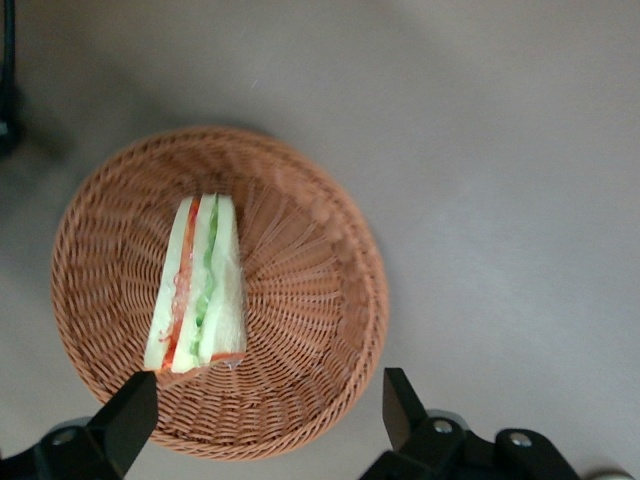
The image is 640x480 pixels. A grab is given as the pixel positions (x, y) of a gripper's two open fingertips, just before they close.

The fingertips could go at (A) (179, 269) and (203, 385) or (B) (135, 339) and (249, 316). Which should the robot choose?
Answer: B

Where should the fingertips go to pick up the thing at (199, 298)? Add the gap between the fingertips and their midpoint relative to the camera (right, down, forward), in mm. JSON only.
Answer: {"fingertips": [[136, 329], [247, 321]], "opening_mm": 84, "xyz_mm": [-95, 58, 279]}

